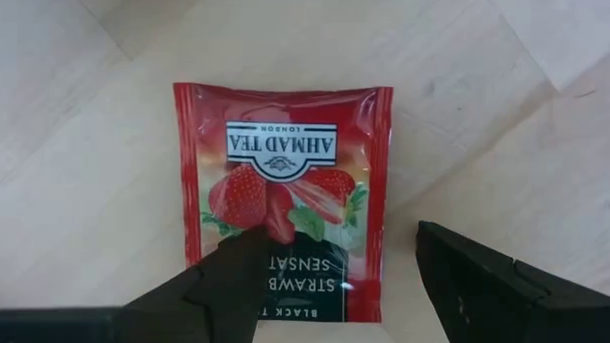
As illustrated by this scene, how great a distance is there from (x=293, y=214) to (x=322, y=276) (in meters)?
0.02

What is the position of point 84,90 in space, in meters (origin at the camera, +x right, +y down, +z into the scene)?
(-0.062, -0.023, 0.092)

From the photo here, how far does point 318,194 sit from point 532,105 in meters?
0.07

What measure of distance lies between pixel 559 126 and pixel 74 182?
141mm

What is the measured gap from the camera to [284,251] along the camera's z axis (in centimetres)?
9.7

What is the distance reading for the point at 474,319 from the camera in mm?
72

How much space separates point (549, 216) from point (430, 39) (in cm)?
6.3

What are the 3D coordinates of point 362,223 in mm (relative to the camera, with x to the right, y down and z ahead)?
(17, 15, 95)

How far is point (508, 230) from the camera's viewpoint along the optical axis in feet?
0.31

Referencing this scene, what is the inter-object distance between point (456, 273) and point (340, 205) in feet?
0.11

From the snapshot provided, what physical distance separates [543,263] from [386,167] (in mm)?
58

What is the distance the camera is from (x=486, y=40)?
87 millimetres

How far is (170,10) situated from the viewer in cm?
8.8

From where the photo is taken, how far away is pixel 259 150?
93 millimetres

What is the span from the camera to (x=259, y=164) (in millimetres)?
93

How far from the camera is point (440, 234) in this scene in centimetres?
9.0

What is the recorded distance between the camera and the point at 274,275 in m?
0.10

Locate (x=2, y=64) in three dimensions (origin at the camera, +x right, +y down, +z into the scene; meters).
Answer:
(-0.084, -0.030, 0.091)
